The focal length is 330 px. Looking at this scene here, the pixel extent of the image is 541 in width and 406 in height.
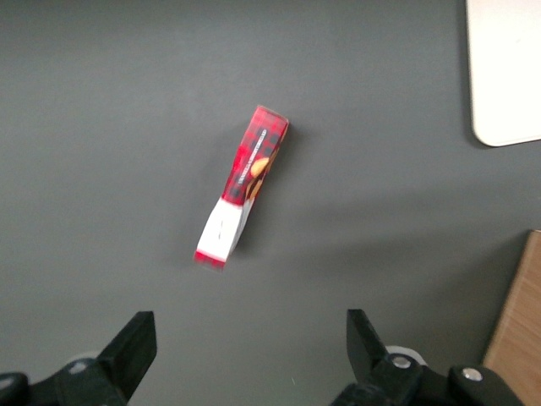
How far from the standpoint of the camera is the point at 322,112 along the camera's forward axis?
47.0 cm

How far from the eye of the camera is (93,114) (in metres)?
0.484

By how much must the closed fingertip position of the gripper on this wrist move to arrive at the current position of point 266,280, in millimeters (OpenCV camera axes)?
(2, 64, 362)

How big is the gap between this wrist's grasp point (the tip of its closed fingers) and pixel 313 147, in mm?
354

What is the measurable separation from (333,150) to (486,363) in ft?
1.380

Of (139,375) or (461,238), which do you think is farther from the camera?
(461,238)

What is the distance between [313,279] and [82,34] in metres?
0.495

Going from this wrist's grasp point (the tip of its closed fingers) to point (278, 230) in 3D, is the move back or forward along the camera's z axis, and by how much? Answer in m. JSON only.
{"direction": "forward", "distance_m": 0.345}

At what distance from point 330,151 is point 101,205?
364 millimetres

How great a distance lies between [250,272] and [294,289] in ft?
0.248

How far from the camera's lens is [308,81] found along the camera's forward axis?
463 millimetres

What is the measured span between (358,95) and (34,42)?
1.540 ft

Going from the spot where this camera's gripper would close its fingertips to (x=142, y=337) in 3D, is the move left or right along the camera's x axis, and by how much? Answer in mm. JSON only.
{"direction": "left", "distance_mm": 41}

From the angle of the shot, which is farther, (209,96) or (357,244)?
(357,244)

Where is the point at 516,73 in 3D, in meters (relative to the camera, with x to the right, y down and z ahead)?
(0.335, -0.184, 0.448)

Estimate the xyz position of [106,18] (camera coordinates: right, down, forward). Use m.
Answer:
(-0.234, -0.265, 0.456)

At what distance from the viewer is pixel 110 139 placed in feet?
1.610

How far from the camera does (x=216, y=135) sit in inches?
19.03

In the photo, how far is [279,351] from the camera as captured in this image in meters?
0.550

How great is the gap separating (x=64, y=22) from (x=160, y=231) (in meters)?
0.325

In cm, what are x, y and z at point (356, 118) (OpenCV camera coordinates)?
(12.0, -12.7, 47.0)

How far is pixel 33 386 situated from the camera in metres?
0.105

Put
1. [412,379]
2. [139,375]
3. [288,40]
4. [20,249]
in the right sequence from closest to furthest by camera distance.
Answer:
[412,379] → [139,375] → [288,40] → [20,249]

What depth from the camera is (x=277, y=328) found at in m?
0.542

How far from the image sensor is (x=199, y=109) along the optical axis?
477 millimetres

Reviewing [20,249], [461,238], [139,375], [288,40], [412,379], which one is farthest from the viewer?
[20,249]

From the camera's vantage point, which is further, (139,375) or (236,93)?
(236,93)
